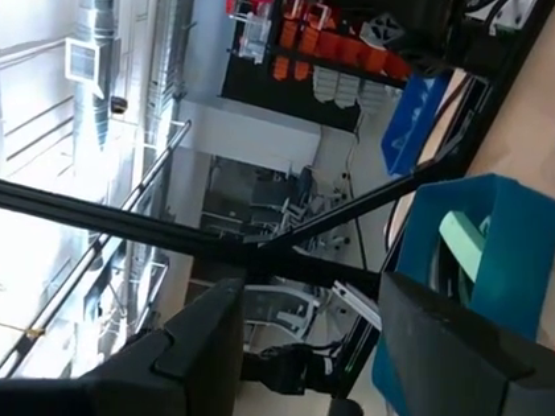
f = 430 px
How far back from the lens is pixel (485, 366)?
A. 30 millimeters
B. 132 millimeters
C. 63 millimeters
C.
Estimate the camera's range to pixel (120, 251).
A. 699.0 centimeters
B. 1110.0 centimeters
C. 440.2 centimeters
C.
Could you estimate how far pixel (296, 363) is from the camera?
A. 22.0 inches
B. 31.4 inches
B.
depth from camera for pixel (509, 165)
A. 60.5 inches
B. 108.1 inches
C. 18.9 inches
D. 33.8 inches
C.
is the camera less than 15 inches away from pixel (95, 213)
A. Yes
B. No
B.
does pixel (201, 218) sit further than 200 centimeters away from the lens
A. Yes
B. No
A.
